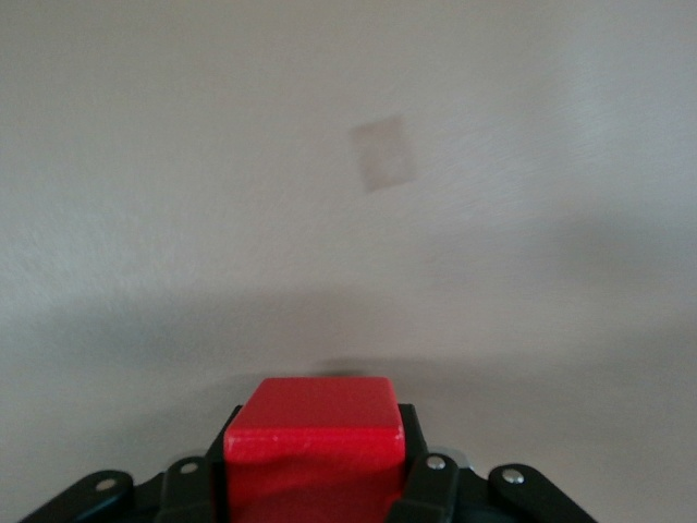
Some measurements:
Tell me which of the spot at pixel (276,449) and the spot at pixel (271,259) is more distant from the lens.

the spot at pixel (271,259)

Which is nearest the camera out of the spot at pixel (341,108) and the spot at pixel (245,488)?

the spot at pixel (245,488)

Can you tell if the spot at pixel (108,236) is more than 42 cm away from the camera?

no

How far from the spot at pixel (221,95) is the spot at pixel (271,259)? A rough figure will do.

7 cm

